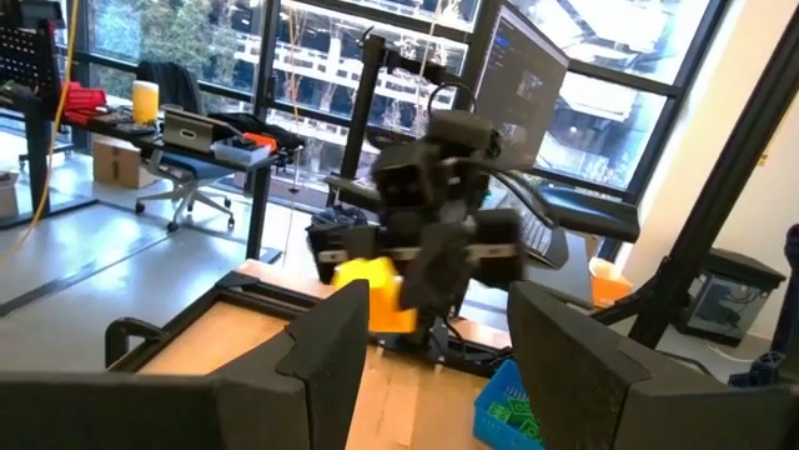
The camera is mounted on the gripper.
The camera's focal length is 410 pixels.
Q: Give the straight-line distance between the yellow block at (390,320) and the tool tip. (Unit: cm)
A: About 19.6 cm.
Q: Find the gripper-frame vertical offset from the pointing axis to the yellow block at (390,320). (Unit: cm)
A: Down by 11.0 cm.
